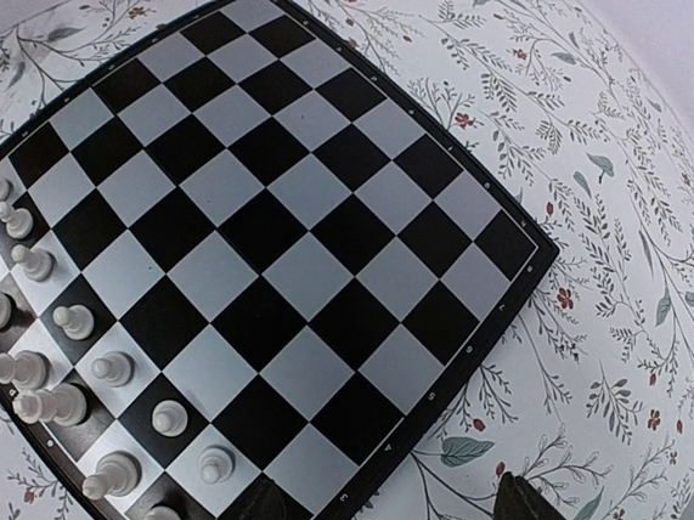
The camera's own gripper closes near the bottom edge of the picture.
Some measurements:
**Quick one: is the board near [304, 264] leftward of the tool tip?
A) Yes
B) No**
A

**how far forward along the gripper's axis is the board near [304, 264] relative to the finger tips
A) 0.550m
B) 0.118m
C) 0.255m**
B

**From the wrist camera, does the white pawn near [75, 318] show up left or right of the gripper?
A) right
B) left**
B

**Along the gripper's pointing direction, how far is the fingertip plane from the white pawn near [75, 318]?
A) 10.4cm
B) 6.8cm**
B

